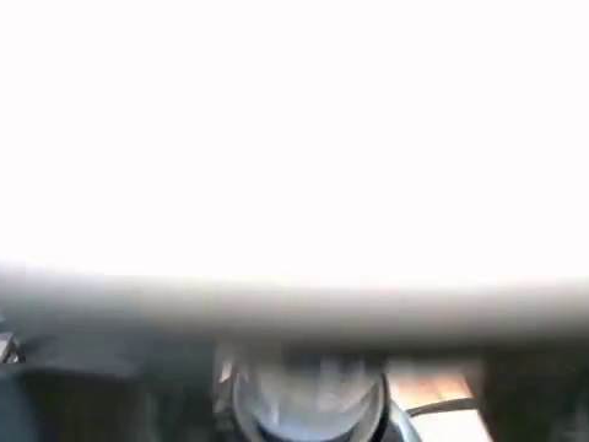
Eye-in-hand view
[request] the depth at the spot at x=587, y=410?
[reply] It's about 6 centimeters away.
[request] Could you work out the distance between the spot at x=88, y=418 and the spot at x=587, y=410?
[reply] Roughly 7 centimeters.
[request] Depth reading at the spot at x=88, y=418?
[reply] Close to 5 centimeters.
